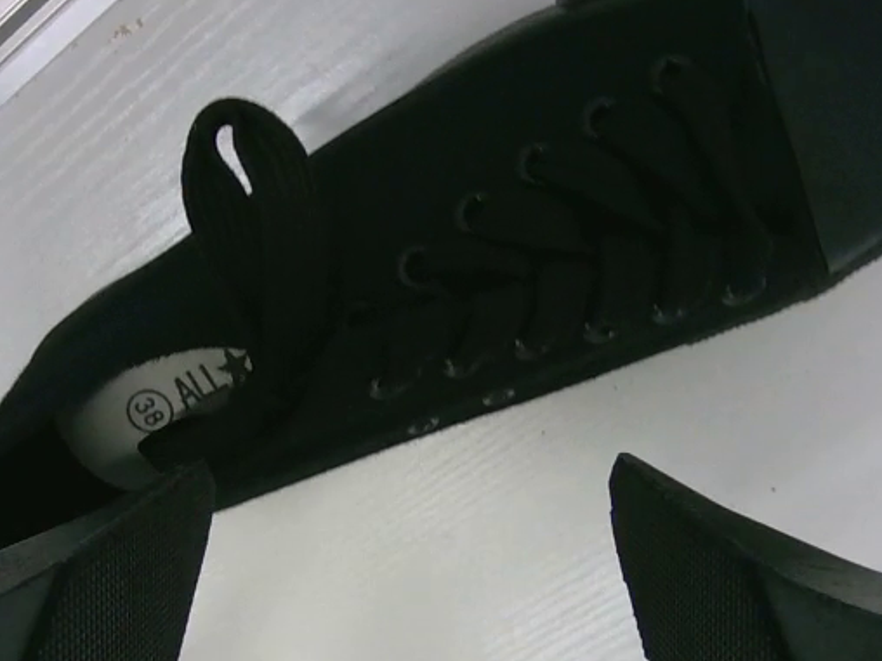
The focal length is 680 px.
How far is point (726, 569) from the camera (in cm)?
9.1
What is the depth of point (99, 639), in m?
0.097
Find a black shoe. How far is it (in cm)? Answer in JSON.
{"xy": [667, 158], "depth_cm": 13.7}
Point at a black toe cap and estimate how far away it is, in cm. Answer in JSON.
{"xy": [860, 52], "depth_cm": 13.9}
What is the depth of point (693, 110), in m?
0.138
